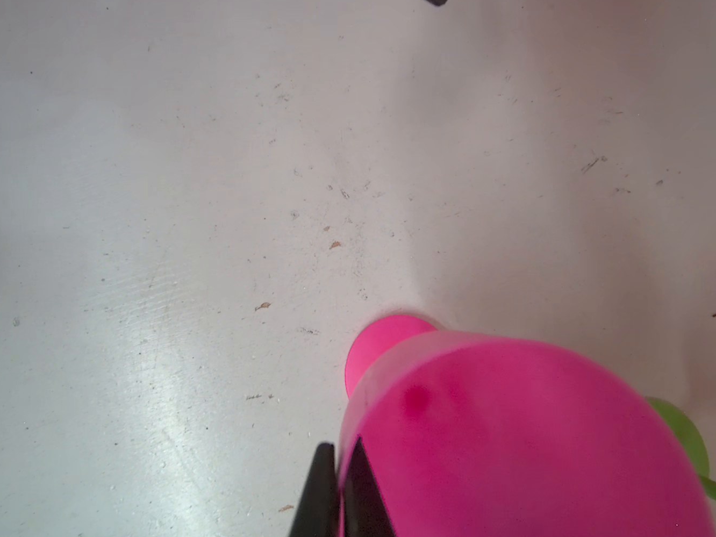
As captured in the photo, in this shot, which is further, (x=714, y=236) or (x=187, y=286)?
(x=714, y=236)

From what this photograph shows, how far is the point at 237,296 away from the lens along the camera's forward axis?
24.4 centimetres

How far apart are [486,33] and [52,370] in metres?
0.385

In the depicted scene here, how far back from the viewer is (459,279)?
261 mm

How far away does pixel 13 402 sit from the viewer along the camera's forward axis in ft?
0.736

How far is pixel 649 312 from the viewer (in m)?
0.274

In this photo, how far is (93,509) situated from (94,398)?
65mm

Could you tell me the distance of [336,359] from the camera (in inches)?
9.76

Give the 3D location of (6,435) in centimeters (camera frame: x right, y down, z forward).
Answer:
(-22.9, 10.2, 22.2)

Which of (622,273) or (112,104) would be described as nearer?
(112,104)

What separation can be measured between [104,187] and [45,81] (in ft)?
0.290

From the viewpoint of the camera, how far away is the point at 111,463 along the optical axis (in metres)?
0.228

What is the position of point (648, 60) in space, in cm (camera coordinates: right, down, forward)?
(22.3, -15.2, 29.2)

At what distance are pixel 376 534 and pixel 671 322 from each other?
11.92 inches

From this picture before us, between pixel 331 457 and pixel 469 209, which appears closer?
pixel 331 457

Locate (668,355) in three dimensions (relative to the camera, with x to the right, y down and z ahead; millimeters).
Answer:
(217, 57, 272)

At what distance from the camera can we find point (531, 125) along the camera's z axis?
277 millimetres

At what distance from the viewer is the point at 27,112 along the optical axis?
0.240 meters

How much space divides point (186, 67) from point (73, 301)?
17.5 centimetres

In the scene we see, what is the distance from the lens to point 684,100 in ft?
0.957

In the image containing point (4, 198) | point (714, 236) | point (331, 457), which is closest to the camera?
point (331, 457)

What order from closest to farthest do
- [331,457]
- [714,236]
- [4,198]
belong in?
1. [331,457]
2. [4,198]
3. [714,236]

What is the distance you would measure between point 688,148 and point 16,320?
496mm
